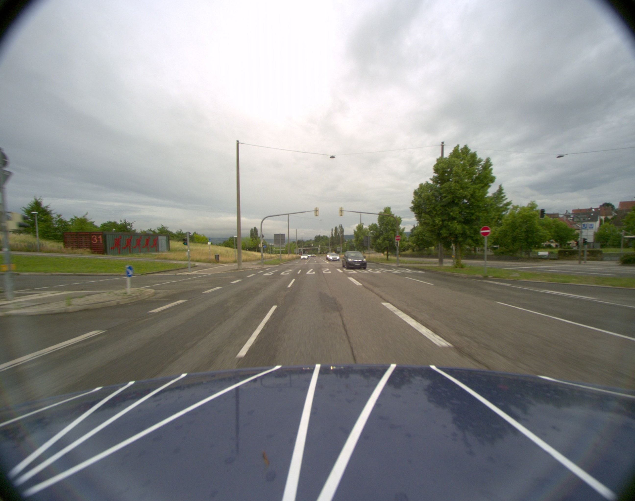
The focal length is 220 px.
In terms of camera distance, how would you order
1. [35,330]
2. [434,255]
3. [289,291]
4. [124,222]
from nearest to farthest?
1. [35,330]
2. [289,291]
3. [434,255]
4. [124,222]

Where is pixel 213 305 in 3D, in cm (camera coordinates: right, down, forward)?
(-353, 176, 747)

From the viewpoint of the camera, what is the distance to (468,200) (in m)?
16.2

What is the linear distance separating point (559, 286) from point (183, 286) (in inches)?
703

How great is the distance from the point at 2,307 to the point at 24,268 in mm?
12678

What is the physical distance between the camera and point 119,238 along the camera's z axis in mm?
28334

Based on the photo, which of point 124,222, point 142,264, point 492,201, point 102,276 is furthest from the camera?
point 124,222

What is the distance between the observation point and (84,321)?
18.9ft

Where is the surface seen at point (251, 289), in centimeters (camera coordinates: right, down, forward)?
(-314, 170, 1038)

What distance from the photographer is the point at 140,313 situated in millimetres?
6395

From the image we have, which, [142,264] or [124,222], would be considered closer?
[142,264]

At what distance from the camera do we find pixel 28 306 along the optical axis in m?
7.02

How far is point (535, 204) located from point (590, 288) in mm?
31872

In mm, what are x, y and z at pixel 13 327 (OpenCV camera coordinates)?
(-7266, 1762, 5300)

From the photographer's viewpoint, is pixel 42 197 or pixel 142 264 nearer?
pixel 142 264

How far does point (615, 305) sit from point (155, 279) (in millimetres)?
20444

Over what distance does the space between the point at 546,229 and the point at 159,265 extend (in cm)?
4972

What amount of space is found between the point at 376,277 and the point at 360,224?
129 feet

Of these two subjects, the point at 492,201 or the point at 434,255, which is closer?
the point at 492,201

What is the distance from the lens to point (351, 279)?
42.9 feet

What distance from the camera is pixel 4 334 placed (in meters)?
4.79

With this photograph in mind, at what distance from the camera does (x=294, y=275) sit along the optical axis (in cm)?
1609

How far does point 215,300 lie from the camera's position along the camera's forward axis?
27.1ft
